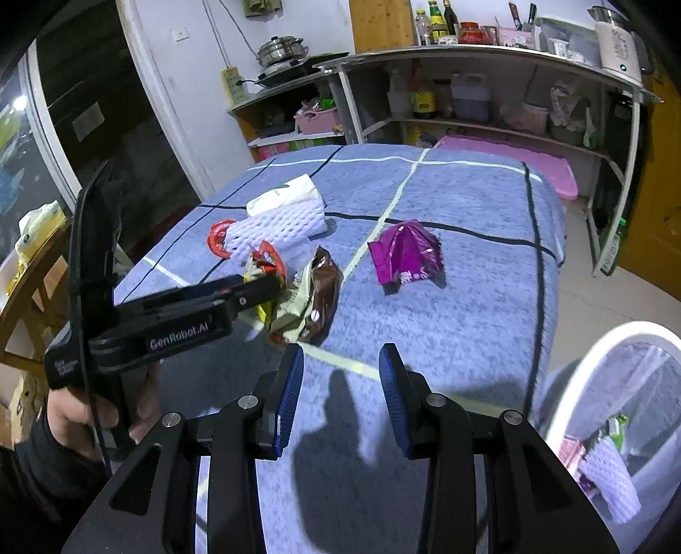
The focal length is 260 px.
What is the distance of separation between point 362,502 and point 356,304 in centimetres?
13.8

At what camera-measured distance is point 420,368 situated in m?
0.151

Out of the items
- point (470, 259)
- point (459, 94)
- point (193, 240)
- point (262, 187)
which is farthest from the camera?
point (459, 94)

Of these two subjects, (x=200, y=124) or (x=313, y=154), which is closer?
(x=313, y=154)

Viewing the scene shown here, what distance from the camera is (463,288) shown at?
179mm

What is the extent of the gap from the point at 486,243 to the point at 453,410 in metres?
0.181

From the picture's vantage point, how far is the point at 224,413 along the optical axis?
0.069 metres

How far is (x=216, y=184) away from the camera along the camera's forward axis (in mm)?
1243

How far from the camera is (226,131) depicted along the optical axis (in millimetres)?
1137

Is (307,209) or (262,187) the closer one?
(307,209)

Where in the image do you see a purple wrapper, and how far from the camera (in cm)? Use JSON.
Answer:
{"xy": [404, 251], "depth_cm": 18.6}

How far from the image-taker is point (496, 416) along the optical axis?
0.376ft

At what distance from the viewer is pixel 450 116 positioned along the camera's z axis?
872mm

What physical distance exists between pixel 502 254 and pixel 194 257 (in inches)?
14.35

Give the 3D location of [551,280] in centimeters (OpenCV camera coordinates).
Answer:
(17.4, -0.5, 16.2)

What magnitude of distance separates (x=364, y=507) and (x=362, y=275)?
0.556 feet

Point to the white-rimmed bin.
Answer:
(596, 354)

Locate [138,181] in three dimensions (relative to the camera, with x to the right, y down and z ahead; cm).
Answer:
(-231.3, -121.5, 219.8)

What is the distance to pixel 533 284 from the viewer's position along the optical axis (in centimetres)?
16.2
